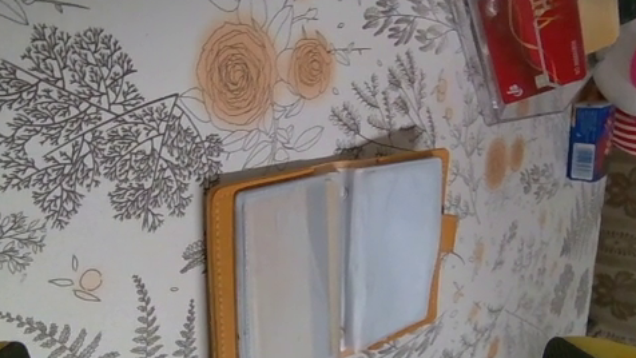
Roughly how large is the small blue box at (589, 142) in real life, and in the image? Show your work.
Physical size ~ 7.6 cm
Edges: (585, 181), (594, 103)
Apparent size = sqrt((594 - 585)**2 + (181 - 103)**2) = 79 px
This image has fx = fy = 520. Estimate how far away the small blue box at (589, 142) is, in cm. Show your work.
Depth = focal length * physical size / apparent size = 520 * 7.6 / 79 = 50.0 cm
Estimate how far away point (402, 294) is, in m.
0.276
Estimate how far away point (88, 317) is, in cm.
16.8
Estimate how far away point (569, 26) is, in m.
0.316
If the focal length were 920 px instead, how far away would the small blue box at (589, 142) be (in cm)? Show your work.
Depth = focal length * physical size / apparent size = 920 * 7.6 / 79 = 88.5 cm
